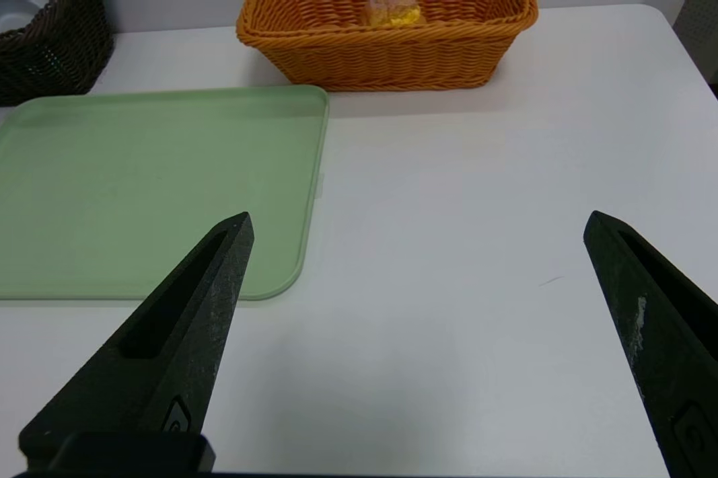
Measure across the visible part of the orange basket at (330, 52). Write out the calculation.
Physical size: about 24.8 cm
Edges: (248, 45), (509, 45)
Apparent size = 509 - 248 = 261 px
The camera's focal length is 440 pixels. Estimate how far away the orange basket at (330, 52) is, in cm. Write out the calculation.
Depth = focal length * physical size / apparent size = 440 * 24.8 / 261 = 41.8 cm
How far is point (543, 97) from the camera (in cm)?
46.1
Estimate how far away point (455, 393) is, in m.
0.295
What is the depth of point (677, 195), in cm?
37.4
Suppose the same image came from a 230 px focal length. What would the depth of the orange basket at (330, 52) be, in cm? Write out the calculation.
Depth = focal length * physical size / apparent size = 230 * 24.8 / 261 = 21.9 cm
